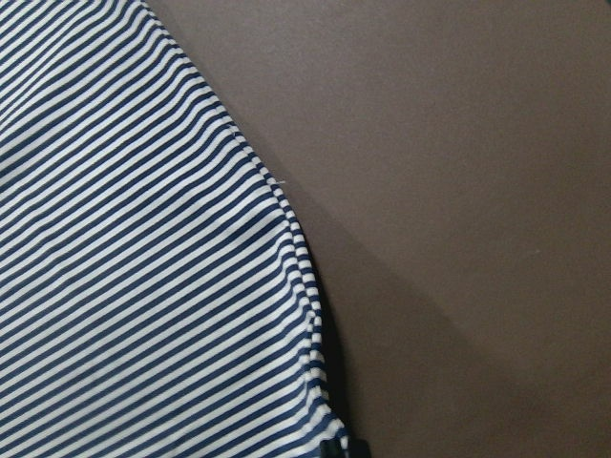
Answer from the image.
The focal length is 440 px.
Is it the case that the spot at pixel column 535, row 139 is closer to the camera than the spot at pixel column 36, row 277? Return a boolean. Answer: True
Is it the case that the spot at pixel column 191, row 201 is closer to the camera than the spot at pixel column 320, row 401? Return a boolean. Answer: False
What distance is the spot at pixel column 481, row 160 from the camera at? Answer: The spot at pixel column 481, row 160 sits 190 millimetres from the camera.
